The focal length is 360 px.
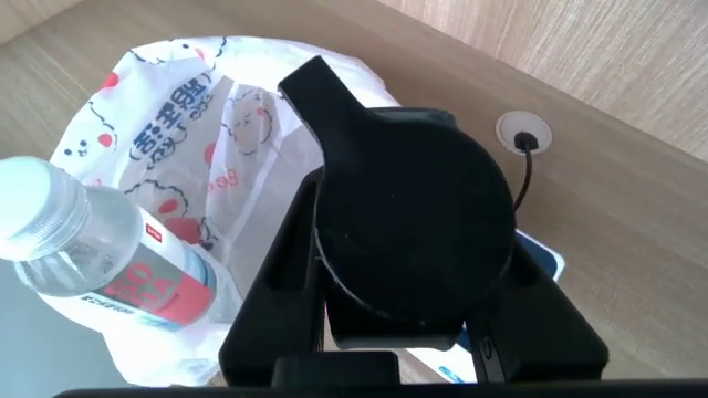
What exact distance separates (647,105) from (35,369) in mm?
628

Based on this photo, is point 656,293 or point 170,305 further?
point 656,293

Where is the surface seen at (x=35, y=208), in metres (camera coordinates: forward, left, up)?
(0.137, 0.121, -0.004)

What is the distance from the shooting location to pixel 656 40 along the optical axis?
324 millimetres

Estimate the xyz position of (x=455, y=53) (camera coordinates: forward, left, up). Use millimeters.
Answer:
(450, -124, 179)

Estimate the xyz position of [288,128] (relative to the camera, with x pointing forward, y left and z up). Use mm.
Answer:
(390, 72, 74)

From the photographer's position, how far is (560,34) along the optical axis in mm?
374

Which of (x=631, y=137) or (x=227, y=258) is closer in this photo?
(x=227, y=258)

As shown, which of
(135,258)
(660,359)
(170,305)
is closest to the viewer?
(135,258)

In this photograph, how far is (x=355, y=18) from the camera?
1.598ft

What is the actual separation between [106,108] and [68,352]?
8.70 inches

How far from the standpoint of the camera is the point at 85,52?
0.465 metres

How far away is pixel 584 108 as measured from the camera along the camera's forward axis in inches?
15.85

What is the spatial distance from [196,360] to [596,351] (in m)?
0.283

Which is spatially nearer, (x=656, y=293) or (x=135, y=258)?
(x=135, y=258)

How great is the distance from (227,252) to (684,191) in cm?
44.1

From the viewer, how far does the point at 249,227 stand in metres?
0.342

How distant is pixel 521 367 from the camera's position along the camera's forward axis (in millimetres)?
68

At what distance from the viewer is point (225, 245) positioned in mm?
325

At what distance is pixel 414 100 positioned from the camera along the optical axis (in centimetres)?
41.9

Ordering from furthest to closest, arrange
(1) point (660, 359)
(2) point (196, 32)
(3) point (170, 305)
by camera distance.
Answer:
(2) point (196, 32) > (1) point (660, 359) > (3) point (170, 305)

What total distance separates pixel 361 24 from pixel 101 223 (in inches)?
16.41

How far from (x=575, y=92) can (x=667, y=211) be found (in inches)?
6.02
